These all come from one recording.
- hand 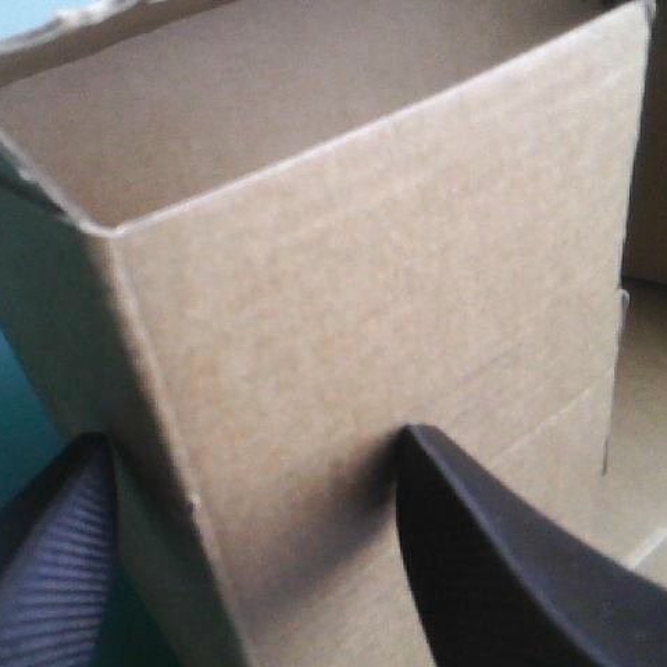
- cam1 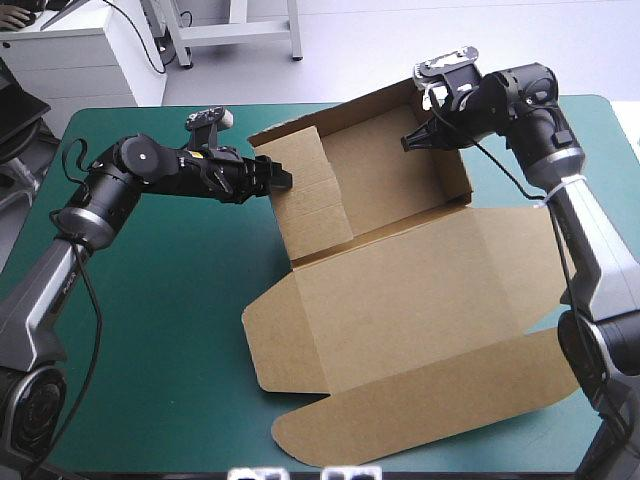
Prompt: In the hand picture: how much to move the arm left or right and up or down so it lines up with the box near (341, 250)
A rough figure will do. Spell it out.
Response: One centimetre right and four centimetres up

